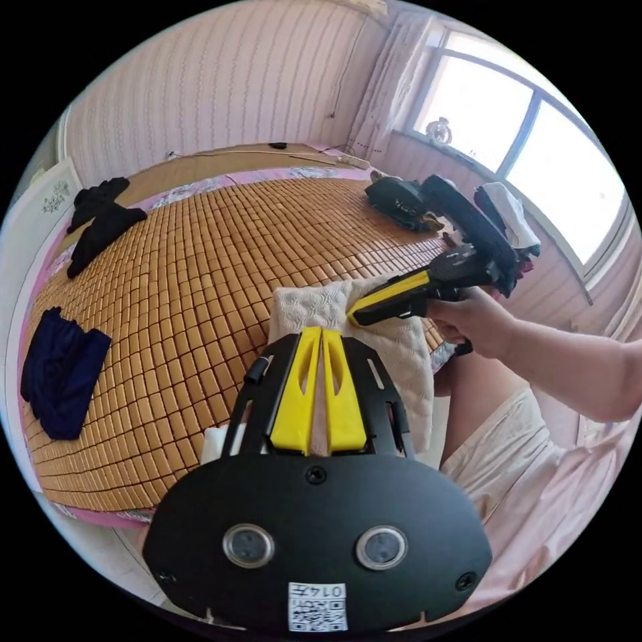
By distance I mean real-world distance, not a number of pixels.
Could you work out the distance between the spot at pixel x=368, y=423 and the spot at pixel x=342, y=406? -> Around 1.2 cm
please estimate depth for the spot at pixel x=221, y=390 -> Around 26.5 cm
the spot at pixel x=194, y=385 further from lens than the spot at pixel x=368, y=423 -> Yes
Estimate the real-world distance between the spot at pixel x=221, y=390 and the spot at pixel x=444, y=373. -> Around 53.0 cm
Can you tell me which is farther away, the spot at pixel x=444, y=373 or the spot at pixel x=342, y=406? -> The spot at pixel x=444, y=373
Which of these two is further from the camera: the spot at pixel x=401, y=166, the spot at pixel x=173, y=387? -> The spot at pixel x=401, y=166
